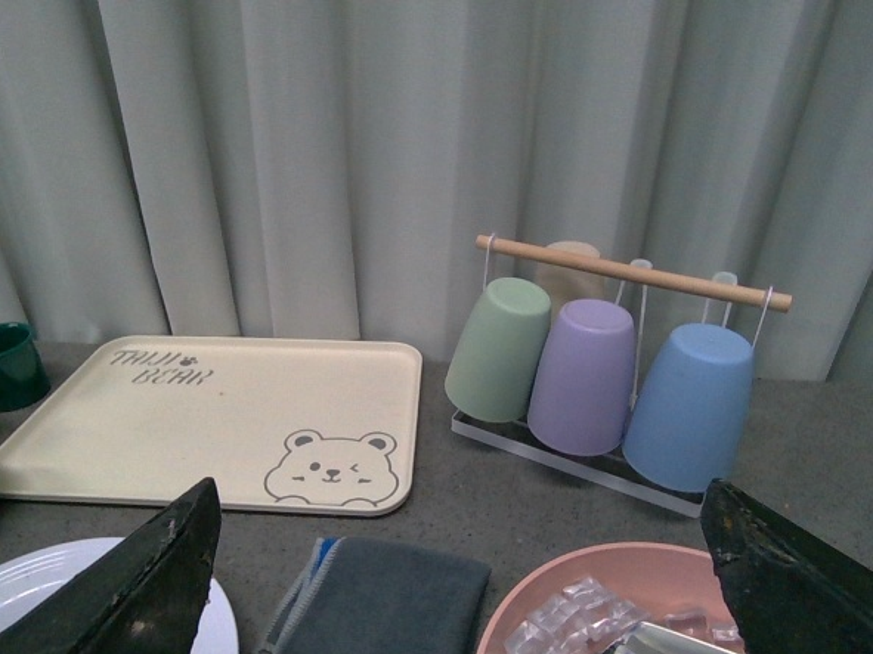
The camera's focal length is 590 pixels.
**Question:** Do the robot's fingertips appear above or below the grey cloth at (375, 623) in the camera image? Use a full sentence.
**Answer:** In the camera image, the robot's fingertips are above the grey cloth at (375, 623).

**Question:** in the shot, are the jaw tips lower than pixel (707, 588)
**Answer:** No.

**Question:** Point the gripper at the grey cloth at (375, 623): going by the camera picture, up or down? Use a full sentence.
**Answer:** Going by the hand-eye camera, the hand must shift toward the grey cloth at (375, 623) down.

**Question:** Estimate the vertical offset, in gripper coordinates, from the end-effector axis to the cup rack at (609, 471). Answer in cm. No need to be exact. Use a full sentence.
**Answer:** The up/down offset of the cup rack at (609, 471) from the tool axis, in the gripper's frame, is 26 cm down.

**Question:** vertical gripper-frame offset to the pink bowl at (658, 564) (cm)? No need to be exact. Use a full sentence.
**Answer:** Relative to where the jaws point in the wrist view, the pink bowl at (658, 564) is 19 cm down.

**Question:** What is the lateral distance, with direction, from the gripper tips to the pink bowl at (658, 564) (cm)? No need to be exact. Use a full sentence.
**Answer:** The lateral shift required before the jaws line up with the pink bowl at (658, 564) is 13 cm right.

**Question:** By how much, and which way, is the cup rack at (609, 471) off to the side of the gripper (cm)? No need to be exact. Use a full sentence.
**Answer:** The lateral offset of the cup rack at (609, 471) from the gripper fingertips is 17 cm right.

